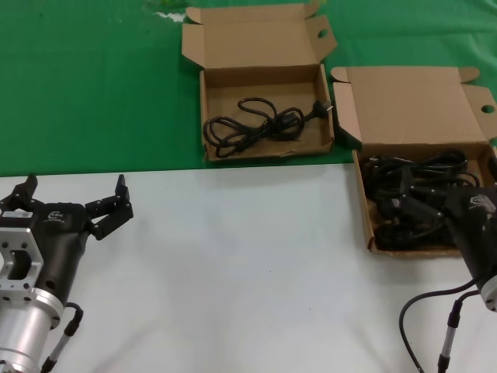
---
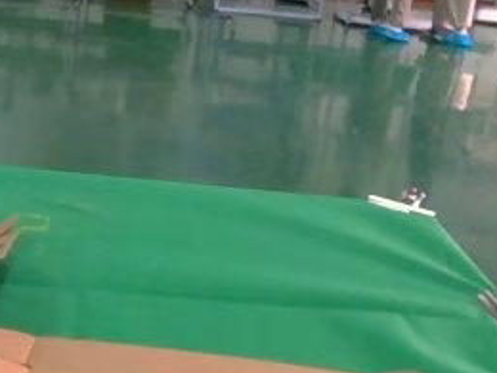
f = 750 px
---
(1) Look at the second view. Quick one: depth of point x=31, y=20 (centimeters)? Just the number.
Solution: 522
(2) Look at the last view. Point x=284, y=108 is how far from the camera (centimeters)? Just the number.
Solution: 418
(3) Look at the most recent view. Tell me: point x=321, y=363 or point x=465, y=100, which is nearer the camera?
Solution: point x=321, y=363
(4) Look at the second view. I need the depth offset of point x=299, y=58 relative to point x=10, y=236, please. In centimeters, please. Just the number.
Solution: 468
